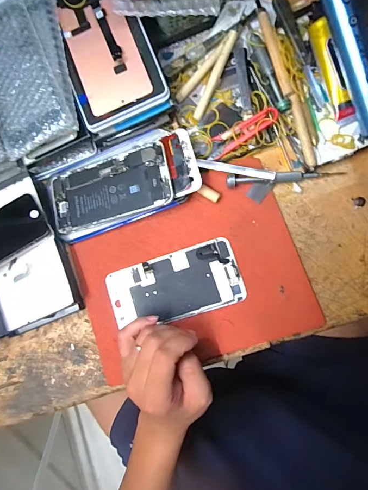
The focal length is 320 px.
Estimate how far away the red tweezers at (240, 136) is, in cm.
36.7
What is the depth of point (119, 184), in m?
0.386
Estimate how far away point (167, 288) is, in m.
0.371
